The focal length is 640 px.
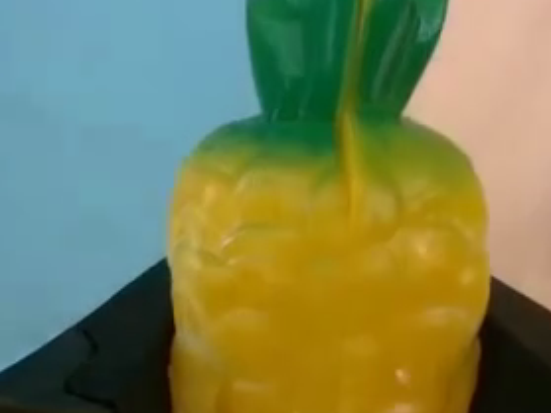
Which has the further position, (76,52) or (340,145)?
(76,52)

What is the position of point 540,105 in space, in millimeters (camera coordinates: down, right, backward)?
(-28, 73, -179)

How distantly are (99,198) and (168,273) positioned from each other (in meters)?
0.100

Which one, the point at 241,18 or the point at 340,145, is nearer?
the point at 340,145

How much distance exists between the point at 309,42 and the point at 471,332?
4.0 cm

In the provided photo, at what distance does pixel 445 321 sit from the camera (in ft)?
0.245

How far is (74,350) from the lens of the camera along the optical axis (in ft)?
0.230

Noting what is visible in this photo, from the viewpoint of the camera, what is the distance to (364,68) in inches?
3.09

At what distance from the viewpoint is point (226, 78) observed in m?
0.185

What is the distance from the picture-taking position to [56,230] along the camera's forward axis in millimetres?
188

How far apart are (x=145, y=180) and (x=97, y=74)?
0.036m

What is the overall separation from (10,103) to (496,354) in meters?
0.164

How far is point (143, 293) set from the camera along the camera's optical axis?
87 millimetres

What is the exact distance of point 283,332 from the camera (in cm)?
7.3

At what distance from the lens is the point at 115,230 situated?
0.611 feet

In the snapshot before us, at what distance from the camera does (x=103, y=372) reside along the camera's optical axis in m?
0.066

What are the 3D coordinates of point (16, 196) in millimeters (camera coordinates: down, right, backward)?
(-3, -78, -190)

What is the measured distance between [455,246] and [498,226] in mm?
112

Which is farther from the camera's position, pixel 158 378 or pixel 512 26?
pixel 512 26

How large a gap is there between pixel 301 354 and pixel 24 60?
0.155 metres

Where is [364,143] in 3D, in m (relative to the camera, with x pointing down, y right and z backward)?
(-0.008, 0.010, -0.076)
